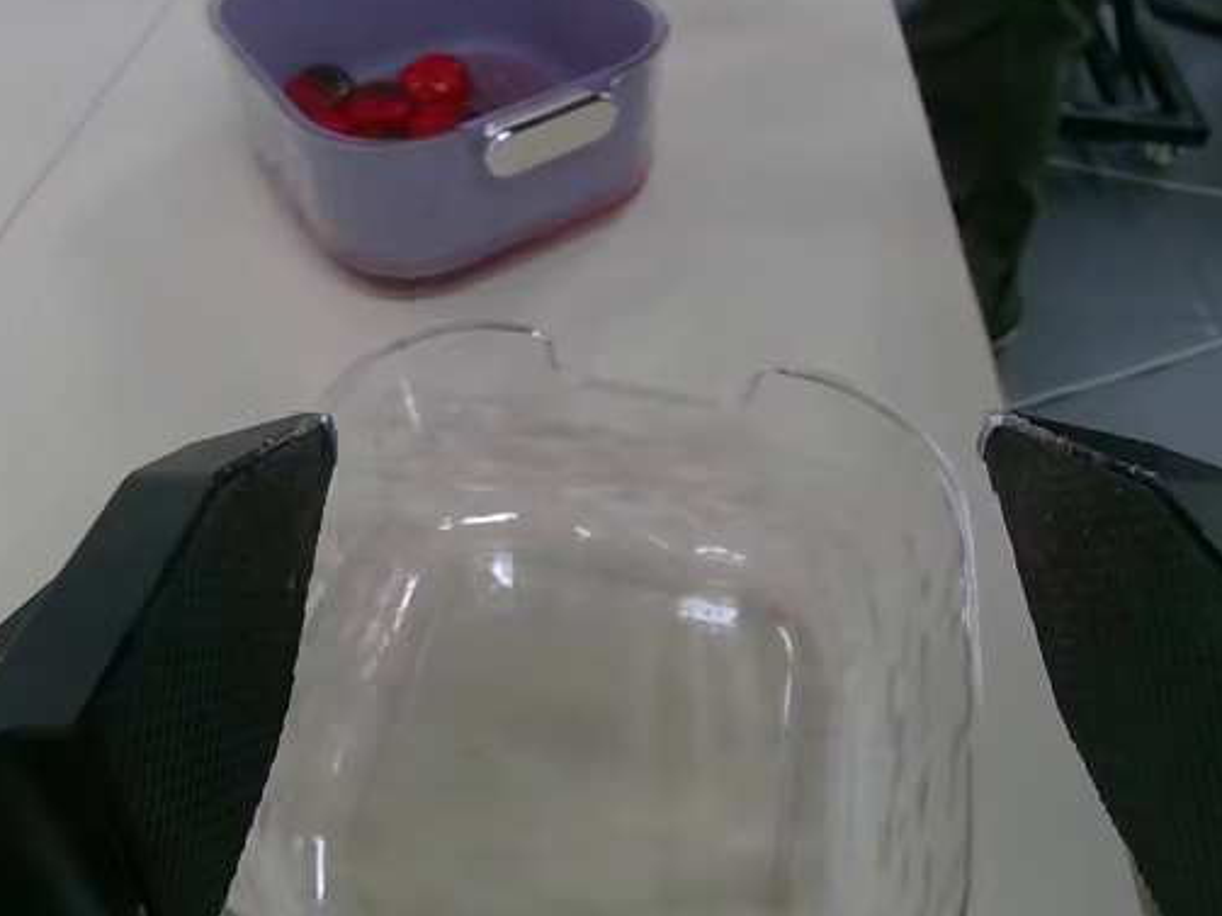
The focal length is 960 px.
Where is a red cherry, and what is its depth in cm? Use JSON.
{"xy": [438, 76], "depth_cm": 41.0}
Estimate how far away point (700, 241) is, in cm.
37.7
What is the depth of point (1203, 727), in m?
0.066
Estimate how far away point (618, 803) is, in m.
0.236
